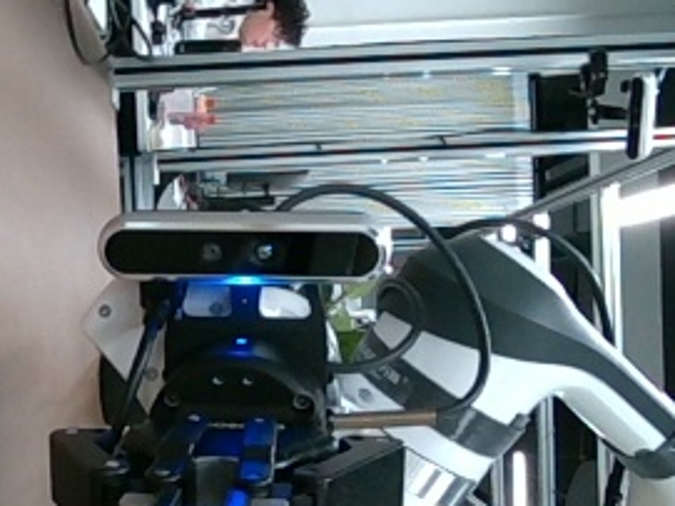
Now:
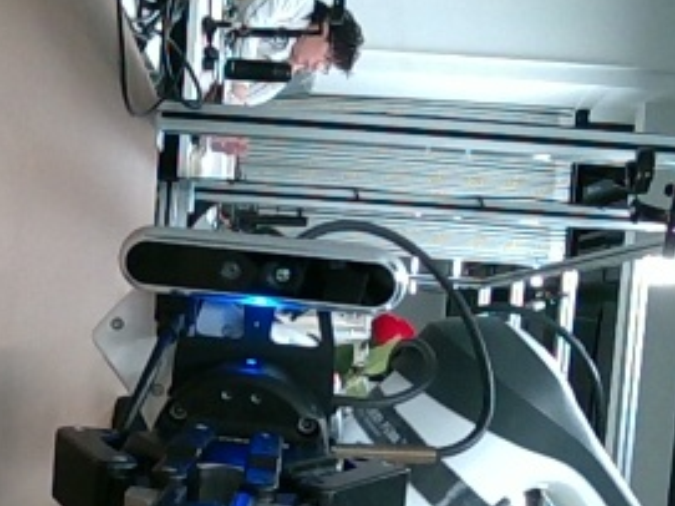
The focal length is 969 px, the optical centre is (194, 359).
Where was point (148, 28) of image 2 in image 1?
out of view
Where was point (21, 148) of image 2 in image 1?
out of view
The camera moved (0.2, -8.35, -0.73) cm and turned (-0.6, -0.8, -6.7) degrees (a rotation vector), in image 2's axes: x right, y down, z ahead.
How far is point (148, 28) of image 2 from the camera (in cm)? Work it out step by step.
Match in image 1: out of view, so can't triangulate
Depth ≈ 118.7 cm
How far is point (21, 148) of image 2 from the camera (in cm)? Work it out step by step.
Match in image 1: out of view, so can't triangulate
Depth ≈ 67.3 cm
